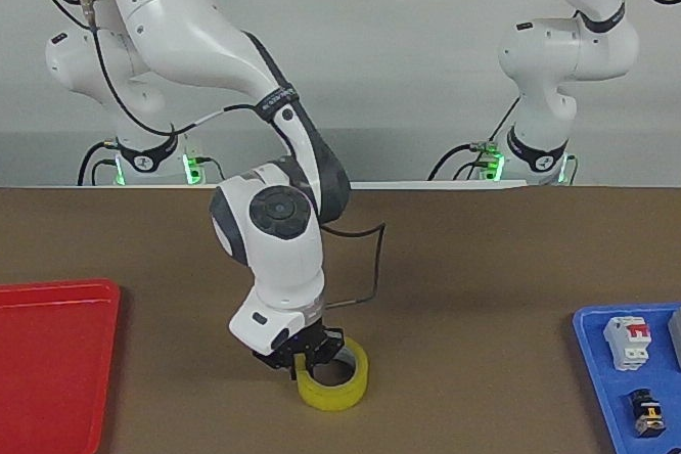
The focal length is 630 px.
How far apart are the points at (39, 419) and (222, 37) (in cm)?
61.3
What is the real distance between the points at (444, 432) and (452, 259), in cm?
34.5
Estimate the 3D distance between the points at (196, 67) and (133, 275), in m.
0.469
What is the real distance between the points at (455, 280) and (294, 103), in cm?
46.6
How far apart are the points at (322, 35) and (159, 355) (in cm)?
104.7
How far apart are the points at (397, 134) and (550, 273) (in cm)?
96.2
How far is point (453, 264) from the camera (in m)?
1.138
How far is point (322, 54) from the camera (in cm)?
169.7
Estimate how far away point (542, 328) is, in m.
1.056
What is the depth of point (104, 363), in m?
0.977
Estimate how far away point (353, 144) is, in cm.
195.2
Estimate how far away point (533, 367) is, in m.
1.016
